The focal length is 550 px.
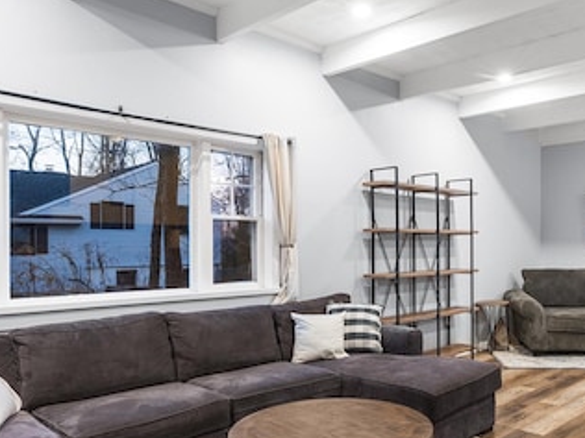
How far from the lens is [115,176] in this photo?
385 centimetres

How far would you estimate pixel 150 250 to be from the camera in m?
3.93

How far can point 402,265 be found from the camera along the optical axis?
5.25m

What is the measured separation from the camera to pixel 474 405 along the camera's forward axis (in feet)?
10.3

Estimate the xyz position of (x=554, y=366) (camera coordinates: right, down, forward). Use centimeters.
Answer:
(254, 144, 488)

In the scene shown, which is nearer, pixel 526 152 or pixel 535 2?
pixel 535 2

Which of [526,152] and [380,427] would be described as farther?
[526,152]

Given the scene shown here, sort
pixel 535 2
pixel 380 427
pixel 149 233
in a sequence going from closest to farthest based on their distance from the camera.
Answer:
pixel 380 427
pixel 535 2
pixel 149 233

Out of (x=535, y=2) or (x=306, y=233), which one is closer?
(x=535, y=2)

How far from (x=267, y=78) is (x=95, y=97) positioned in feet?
4.20

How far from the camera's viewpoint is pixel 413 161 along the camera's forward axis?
537 centimetres

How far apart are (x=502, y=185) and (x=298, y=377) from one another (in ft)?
13.7

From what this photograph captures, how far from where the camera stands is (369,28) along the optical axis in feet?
13.9

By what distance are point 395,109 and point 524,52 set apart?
1357 millimetres

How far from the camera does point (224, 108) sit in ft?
13.6

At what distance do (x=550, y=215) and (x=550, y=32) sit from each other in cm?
358

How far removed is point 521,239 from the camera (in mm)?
6524

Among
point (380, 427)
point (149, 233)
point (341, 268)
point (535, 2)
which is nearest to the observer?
point (380, 427)

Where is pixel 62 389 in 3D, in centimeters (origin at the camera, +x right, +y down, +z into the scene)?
(-111, 86, 295)

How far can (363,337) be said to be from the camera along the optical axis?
12.7 feet

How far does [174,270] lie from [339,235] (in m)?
1.39

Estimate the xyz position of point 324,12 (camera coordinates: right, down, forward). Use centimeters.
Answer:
(26, -143, 401)

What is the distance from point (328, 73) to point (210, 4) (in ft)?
3.50
